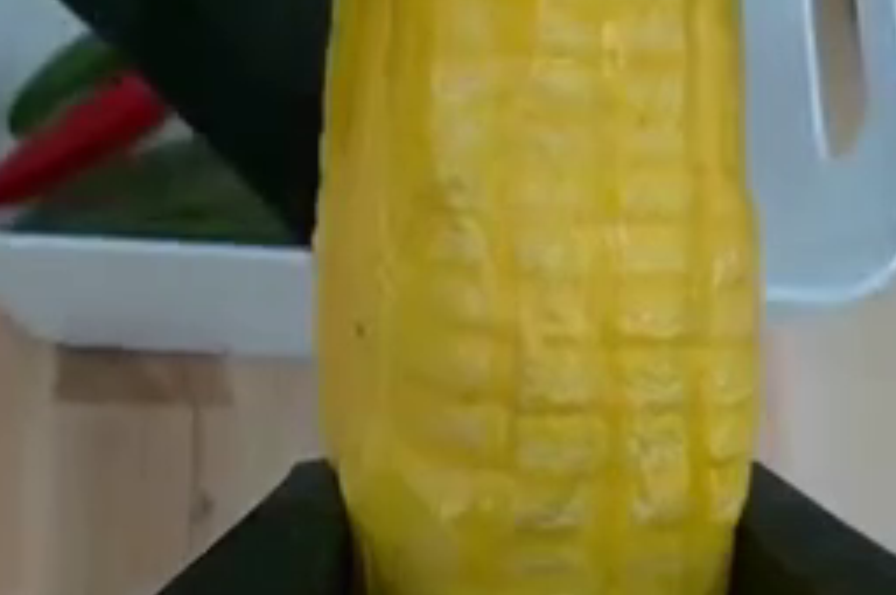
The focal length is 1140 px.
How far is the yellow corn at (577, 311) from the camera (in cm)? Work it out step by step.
Real size ≈ 3.5 cm
Edge pixels: (320, 311), (761, 311)
Size in the image = 761 − 320 = 441 px
Distance from the camera = focal length × real size ÷ size in the image = 1140 × 3.5 ÷ 441 = 9.0 cm
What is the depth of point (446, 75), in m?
0.084
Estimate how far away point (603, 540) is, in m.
0.085
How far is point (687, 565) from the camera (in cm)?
8.7
